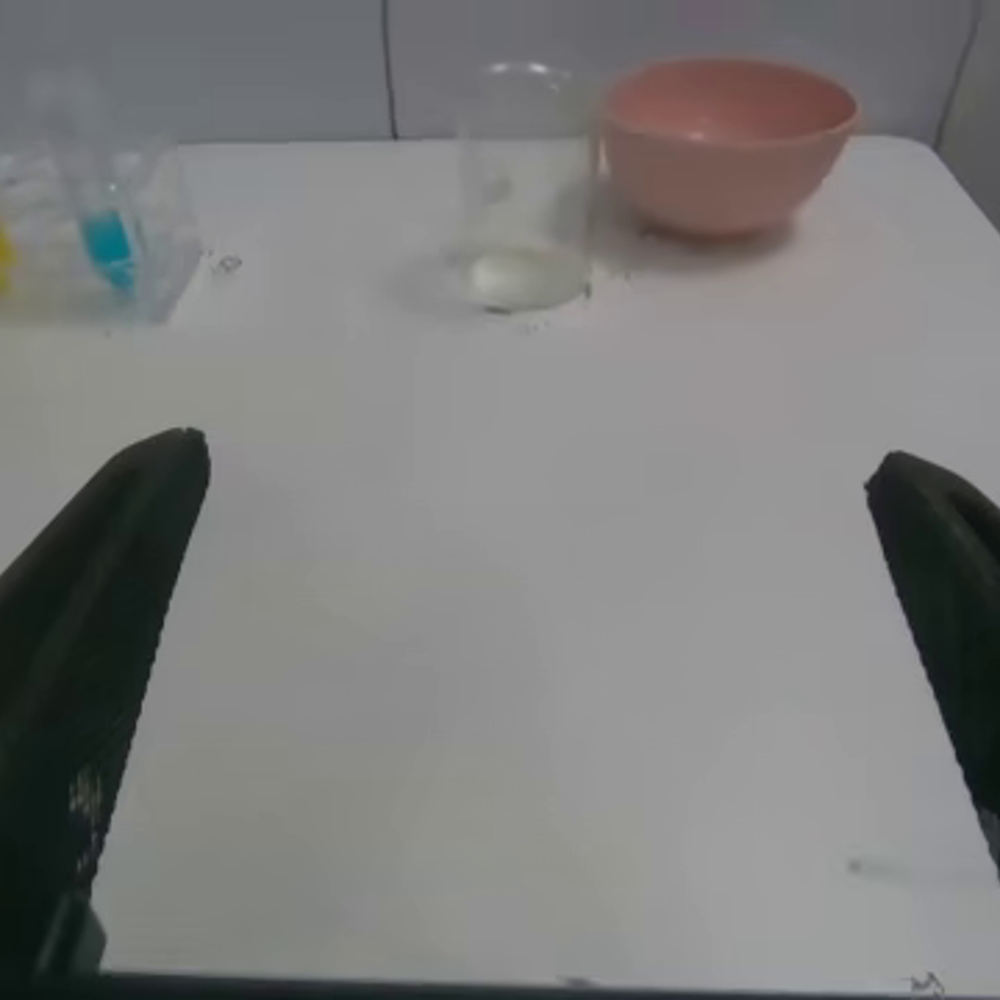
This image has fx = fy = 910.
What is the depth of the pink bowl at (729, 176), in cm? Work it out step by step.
Physical size: about 12.4 cm
Opposite edges: (606, 148), (840, 148)
Size in the image = 840 - 606 = 234 px
Distance = focal length * physical size / size in the image = 910 * 12.4 / 234 = 48.2 cm
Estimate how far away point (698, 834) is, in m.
0.274
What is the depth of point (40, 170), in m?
0.501
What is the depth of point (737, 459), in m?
0.398
